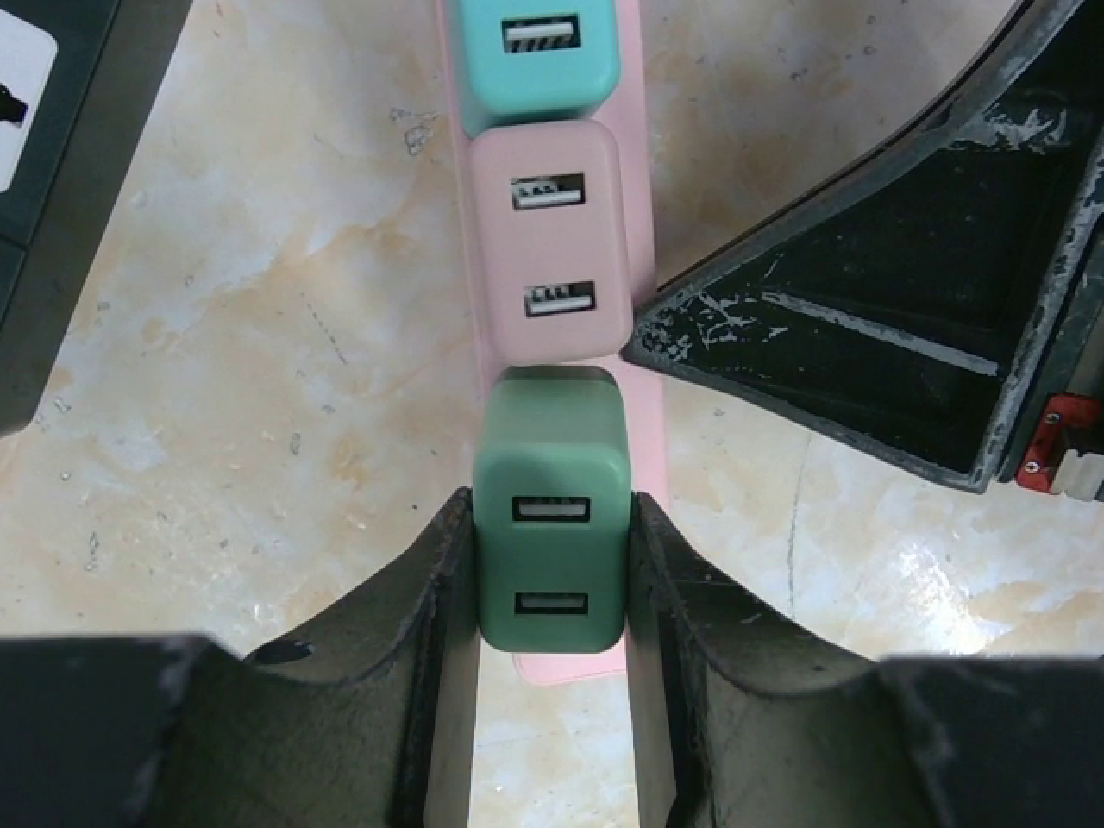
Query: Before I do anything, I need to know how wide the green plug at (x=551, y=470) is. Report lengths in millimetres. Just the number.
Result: 25
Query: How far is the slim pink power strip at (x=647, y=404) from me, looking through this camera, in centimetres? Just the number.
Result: 17.9
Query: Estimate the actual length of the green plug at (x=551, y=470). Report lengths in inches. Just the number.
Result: 2.0
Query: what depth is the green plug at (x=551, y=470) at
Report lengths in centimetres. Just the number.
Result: 11.7
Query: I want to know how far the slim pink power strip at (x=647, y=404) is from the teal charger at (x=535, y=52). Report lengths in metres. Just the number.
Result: 0.087
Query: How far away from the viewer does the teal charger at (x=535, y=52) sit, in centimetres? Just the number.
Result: 11.6
